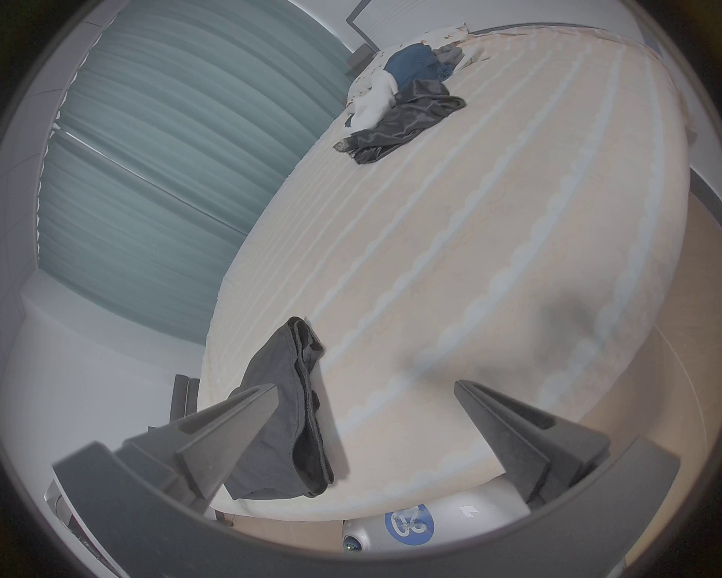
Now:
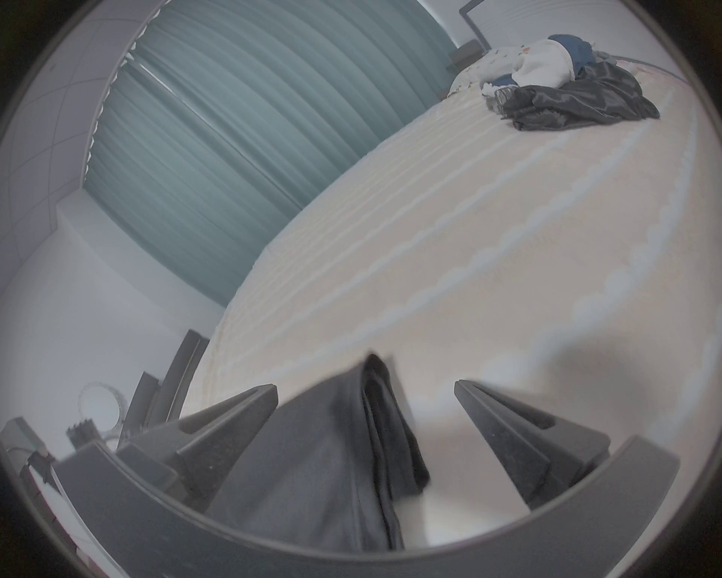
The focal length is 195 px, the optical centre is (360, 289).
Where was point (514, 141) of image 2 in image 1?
[351, 178]
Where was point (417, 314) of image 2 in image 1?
[297, 298]
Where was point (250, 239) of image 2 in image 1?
[208, 274]
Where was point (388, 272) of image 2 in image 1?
[290, 282]
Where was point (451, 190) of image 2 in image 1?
[316, 225]
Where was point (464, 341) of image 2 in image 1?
[308, 303]
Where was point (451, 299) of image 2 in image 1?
[306, 288]
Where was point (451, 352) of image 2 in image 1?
[305, 308]
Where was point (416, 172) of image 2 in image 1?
[307, 207]
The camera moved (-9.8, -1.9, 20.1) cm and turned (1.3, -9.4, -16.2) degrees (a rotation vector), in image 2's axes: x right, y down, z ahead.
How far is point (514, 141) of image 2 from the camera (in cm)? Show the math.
In image 1: (351, 178)
Lens distortion: too large to triangulate
Estimated depth ≈ 17.7 cm
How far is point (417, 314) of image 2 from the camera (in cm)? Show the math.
In image 1: (297, 298)
Lens distortion: small
With the camera's turn undone = (297, 298) rotated by (-1.3, 9.4, 16.2) degrees = (330, 289)
Disparity in x = 330 - 417 = -87 px
Pixels from centre = 330 - 360 = -30 px
Depth = (focal length * move right - pixels from centre * move ahead) / disparity = (195 * (-9.8) - (-30) * 20.1) / (-87) = (-1911 - (-603)) / (-87) = -1308 / (-87) = 15.0 cm
